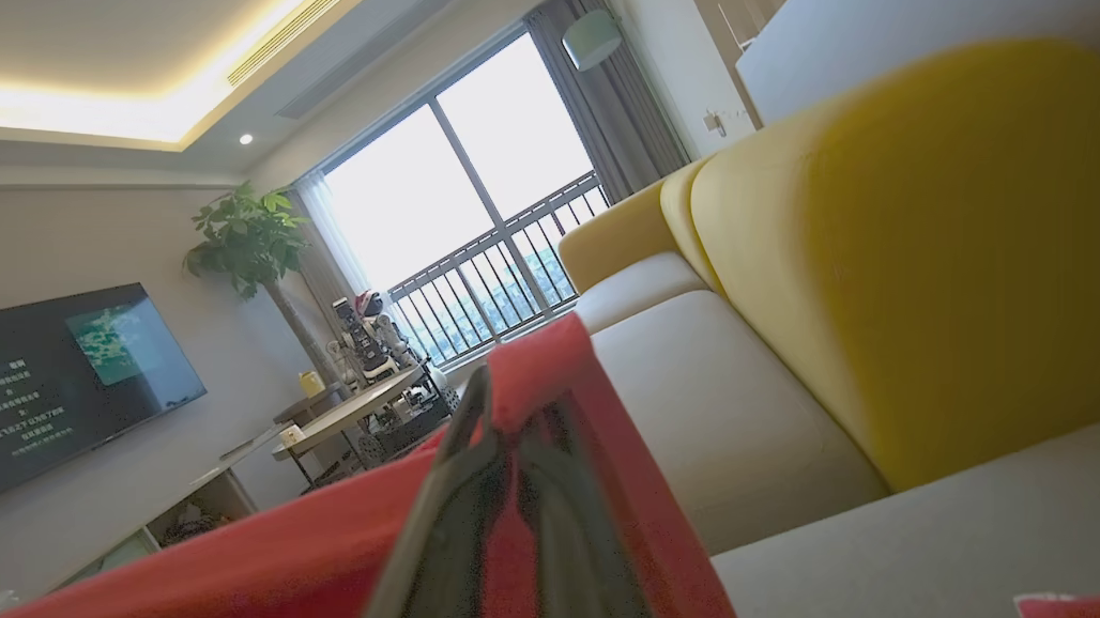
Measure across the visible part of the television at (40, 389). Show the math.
True span ≈ 71.7 cm
Edge pixels: (2, 310), (73, 456)
Span in pixels = √((73 − 2)² + (456 − 310)²) = 162 px
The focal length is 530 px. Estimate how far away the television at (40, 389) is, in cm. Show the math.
Distance = focal length × true span ÷ span in pixels = 530 × 71.7 ÷ 162 = 234.6 cm
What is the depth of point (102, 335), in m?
2.625
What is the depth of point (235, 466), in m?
2.622
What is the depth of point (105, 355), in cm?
258.8
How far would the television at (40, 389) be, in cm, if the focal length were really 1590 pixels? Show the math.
Distance = focal length × true span ÷ span in pixels = 1590 × 71.7 ÷ 162 = 703.7 cm
